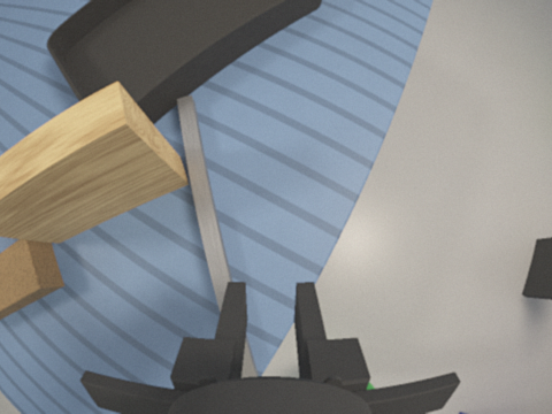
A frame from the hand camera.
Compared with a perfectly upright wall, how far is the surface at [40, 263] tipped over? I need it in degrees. 0
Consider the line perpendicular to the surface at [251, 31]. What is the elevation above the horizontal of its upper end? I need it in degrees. 0
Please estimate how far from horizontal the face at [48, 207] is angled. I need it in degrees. 90
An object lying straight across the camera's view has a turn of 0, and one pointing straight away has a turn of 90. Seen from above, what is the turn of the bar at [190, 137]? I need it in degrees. 76
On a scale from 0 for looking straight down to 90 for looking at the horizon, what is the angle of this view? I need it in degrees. 10
